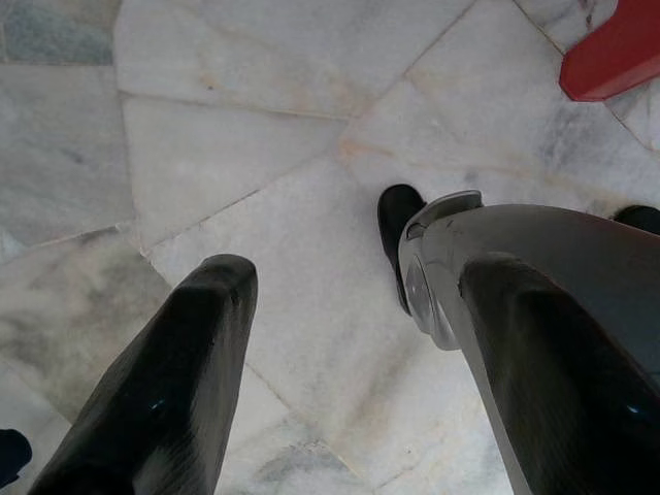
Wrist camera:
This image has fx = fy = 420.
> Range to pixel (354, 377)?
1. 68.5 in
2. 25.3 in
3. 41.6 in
2
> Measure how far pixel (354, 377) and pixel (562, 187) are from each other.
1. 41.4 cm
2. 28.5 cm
1
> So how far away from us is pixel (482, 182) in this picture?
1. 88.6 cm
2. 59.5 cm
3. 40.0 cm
2
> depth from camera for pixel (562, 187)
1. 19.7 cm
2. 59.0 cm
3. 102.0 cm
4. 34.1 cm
2
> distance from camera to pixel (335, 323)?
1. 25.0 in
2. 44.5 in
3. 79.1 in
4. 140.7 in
1
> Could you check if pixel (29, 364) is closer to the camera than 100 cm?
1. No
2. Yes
2
